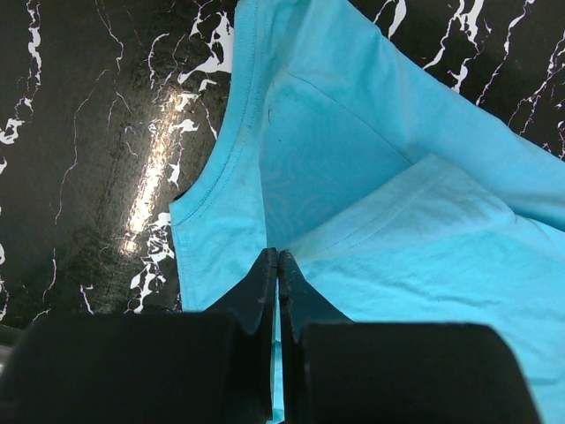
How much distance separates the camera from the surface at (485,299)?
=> about 13.6 in
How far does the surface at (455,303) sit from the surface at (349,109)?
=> about 8.7 in
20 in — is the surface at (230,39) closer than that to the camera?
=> yes
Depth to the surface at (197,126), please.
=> about 10.4 in
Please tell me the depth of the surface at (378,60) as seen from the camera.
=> about 10.0 in
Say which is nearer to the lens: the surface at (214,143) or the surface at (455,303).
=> the surface at (214,143)
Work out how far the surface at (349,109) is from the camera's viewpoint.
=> about 10.7 in
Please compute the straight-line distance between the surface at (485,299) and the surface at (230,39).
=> about 13.3 in
